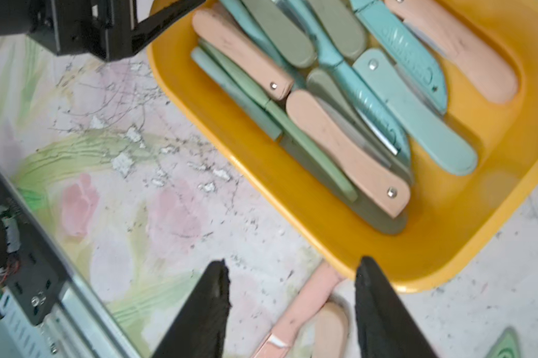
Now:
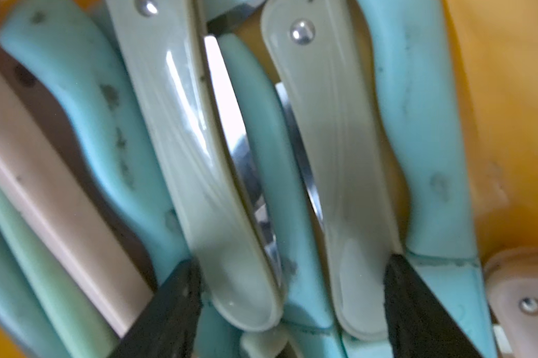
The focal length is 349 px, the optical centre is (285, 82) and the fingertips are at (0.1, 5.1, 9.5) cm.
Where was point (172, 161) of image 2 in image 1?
[261, 15]
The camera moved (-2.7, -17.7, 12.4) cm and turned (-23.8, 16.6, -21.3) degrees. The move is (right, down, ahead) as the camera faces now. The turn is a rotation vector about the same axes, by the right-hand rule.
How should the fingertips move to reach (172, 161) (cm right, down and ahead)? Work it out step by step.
Match in image 1: (261, 15)
Lens distortion: small
Without the rotation = (261, 15) rotated by (23.8, -16.6, 21.3) degrees = (205, -194)
Disparity in y = -194 − 161 = -355 px
Pixels from centre = -194 − 82 = -276 px
Depth = (focal length × move down − pixels from centre × move ahead) / disparity = (349 × (-17.7) − (-276) × 12.4) / (-355) = (-6177.3 − (-3422.4)) / (-355) = -2754.9 / (-355) = 7.8 cm
Right of the camera ≈ -2.5 cm
Down from the camera ≈ 1.6 cm
Offset = (right, down, depth) − fingertips = (-2.5, 1.6, 7.8) − (0.1, 5.1, 9.5) = (-2.6, -3.5, -1.7) cm
Between the fingers? no
